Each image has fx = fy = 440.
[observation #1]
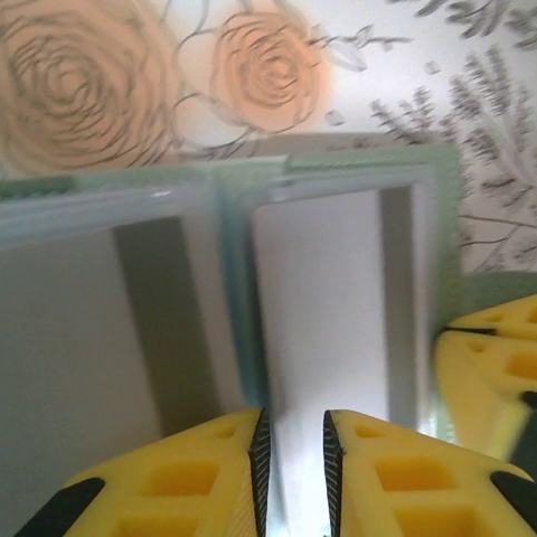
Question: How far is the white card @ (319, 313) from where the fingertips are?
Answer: 27 mm, roughly.

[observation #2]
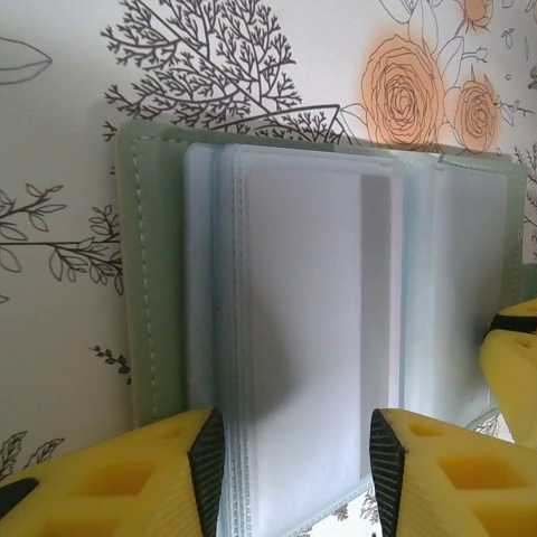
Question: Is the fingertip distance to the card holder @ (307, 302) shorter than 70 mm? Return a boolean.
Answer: True

